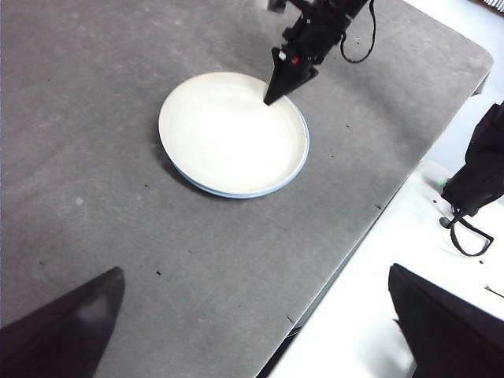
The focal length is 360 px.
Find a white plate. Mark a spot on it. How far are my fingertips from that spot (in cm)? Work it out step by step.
Where the fingertips would meet: at (260, 275), depth ≈ 12.3 cm
White plate: at (240, 147), depth ≈ 52.5 cm
Ahead = object depth − fingertip depth = 52.5 − 12.3 = 40.2 cm
Right of the fingertips ≈ -2.7 cm
Down from the fingertips ≈ -9.1 cm
Distance = √(ahead² + right² + down²) = √(40.2² + (-2.7)² + (-9.1)²) = 41.3 cm
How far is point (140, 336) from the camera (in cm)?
37.0
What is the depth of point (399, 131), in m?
0.632
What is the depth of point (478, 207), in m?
0.522
